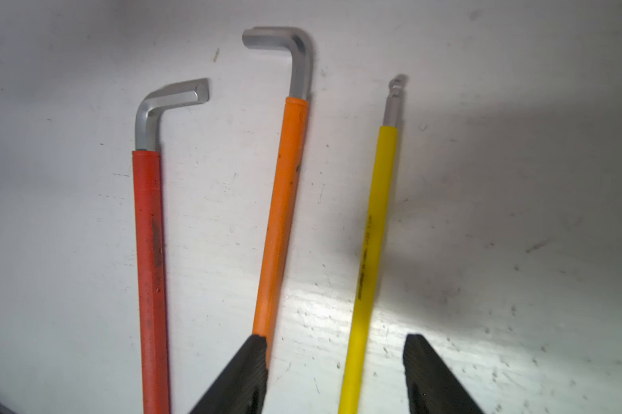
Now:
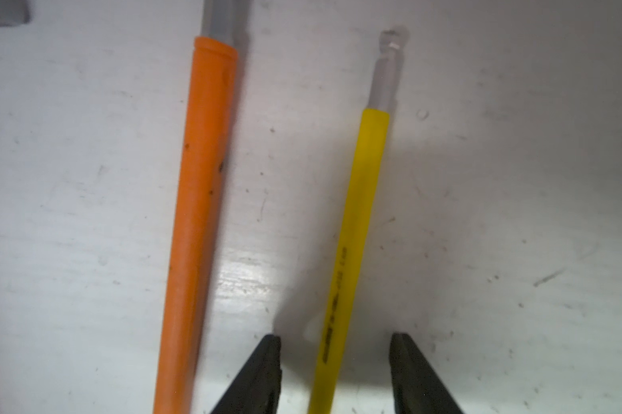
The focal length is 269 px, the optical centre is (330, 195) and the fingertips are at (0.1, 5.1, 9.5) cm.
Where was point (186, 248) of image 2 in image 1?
[277, 216]
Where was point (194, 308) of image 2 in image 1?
[279, 255]
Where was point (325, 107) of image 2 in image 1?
[358, 128]
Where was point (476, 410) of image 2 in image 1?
[487, 361]
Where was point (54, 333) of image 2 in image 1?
[203, 275]
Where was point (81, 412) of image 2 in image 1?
[211, 329]
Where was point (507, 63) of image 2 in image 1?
[481, 87]
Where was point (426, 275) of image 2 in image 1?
[434, 242]
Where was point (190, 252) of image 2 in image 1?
[279, 219]
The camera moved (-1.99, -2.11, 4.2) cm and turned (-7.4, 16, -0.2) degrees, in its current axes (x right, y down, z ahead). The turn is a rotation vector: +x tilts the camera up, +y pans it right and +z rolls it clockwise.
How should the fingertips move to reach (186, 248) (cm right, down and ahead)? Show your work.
In image 1: (277, 216)
Lens distortion: small
Without the rotation = (277, 216) rotated by (7.4, -16, 0.2) degrees = (192, 181)
Disparity in y = 181 - 248 = -67 px
Pixels from centre = 181 - 195 = -14 px
Depth = (focal length * move down - pixels from centre * move ahead) / disparity = (269 * (-2.11) - (-14) * 4.2) / (-67) = (-567.59 - (-58.8)) / (-67) = -508.79 / (-67) = 7.6 cm
Right of the camera = (x - centre x) * depth / focal length = (186 - 330) * 7.6 / 269 = -4.1 cm
Down from the camera = (y - centre y) * depth / focal length = (248 - 195) * 7.6 / 269 = 1.5 cm
Offset = (right, down, depth) - fingertips = (-4.1, 1.5, 7.6) - (0.1, 5.1, 9.5) = (-4.2, -3.6, -1.9) cm
Between the fingers? no
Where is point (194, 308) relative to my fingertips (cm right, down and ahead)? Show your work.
In image 1: (279, 255)
Lens distortion: small
Without the rotation = (279, 255) rotated by (7.4, -16, 0.2) degrees = (196, 223)
Disparity in y = 223 - 308 = -85 px
Pixels from centre = 223 - 195 = 28 px
Depth = (focal length * move down - pixels from centre * move ahead) / disparity = (269 * (-2.11) - 28 * 4.2) / (-85) = (-567.59 - 117.6) / (-85) = -685.19 / (-85) = 8.1 cm
Right of the camera ≈ -4.1 cm
Down from the camera ≈ 3.2 cm
Offset = (right, down, depth) - fingertips = (-4.1, 3.2, 8.1) - (0.1, 5.1, 9.5) = (-4.2, -1.9, -1.4) cm
Between the fingers? no
